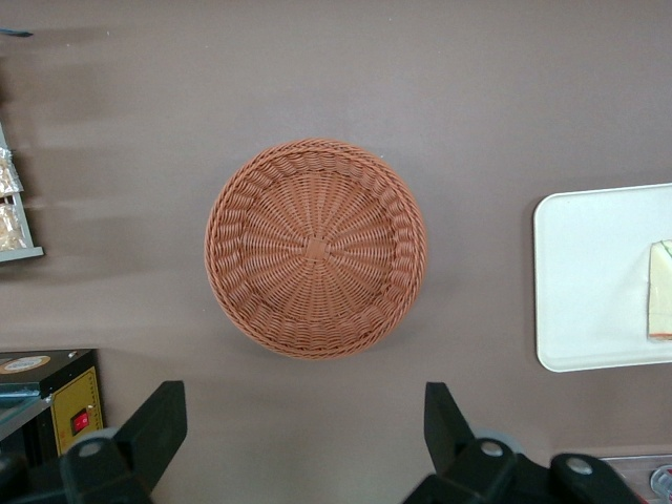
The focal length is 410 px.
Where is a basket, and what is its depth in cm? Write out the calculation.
Pixel: (316, 242)
Edge pixels: (205, 248), (425, 248)
Size in pixels = 425 - 205 = 220 px
Physical size ≈ 28.9 cm
Depth = focal length · physical size / size in pixels = 410 · 28.9 / 220 = 53.9 cm
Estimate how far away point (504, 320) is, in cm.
60.4
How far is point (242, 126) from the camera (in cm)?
56.7
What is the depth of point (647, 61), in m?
0.55
